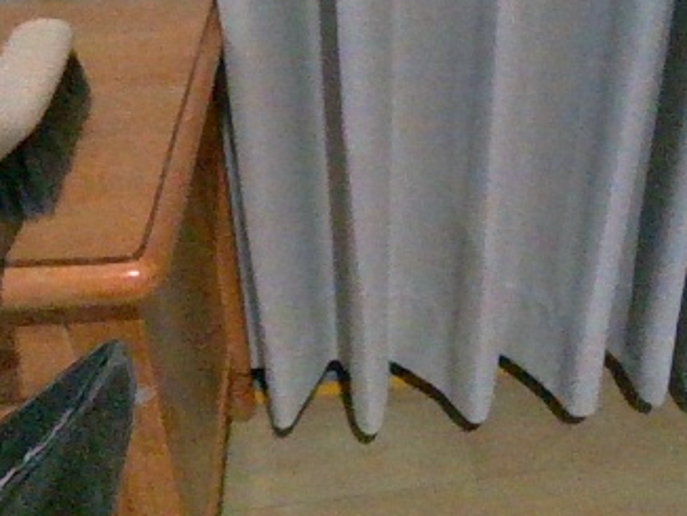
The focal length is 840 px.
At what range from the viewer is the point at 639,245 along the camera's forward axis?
0.893m

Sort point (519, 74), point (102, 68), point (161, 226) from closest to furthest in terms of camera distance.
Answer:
point (161, 226) < point (102, 68) < point (519, 74)

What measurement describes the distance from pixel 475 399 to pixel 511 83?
1.255 ft

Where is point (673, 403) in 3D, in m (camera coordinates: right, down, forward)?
(0.397, 0.175, 1.000)

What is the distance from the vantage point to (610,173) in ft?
2.615

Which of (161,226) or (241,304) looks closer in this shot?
(161,226)

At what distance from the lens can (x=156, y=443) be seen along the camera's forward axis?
1.635 ft

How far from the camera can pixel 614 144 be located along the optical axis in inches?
30.65

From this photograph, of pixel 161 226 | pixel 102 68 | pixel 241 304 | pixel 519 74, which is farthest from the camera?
pixel 241 304

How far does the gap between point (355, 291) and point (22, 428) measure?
782 millimetres

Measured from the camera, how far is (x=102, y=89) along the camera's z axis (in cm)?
56.9

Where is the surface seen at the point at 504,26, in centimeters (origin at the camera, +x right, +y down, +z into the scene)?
(13.7, -19.7, 69.3)

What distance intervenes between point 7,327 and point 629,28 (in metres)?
0.559

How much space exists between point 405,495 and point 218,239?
0.346 metres

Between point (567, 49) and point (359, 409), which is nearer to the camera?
point (567, 49)

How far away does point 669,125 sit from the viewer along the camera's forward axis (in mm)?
794

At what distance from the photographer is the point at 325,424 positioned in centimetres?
100.6

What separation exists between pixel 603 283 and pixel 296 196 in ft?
1.090

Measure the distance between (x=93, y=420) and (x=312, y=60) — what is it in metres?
0.704

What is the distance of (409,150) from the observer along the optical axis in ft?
2.681

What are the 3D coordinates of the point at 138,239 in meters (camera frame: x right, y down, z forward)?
(-0.101, -0.010, 0.425)

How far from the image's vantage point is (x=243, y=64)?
730mm

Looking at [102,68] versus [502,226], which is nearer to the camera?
[102,68]
